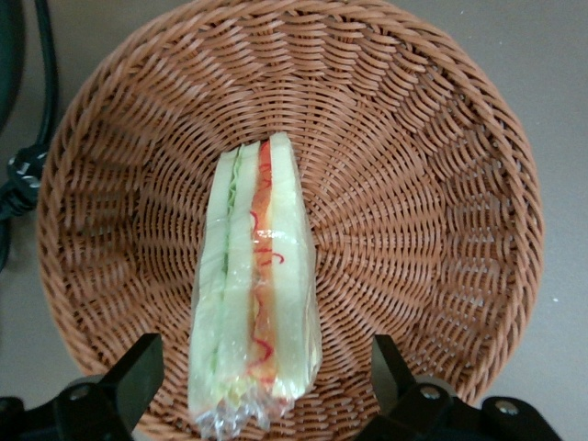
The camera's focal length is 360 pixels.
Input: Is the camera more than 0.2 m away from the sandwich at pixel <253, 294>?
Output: No
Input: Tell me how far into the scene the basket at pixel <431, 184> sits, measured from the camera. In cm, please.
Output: ~23.6 cm
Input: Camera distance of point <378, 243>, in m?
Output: ~0.237 m
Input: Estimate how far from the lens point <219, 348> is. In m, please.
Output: ~0.144 m
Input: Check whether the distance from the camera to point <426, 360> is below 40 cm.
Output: Yes
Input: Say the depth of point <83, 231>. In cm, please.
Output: ~22.2 cm
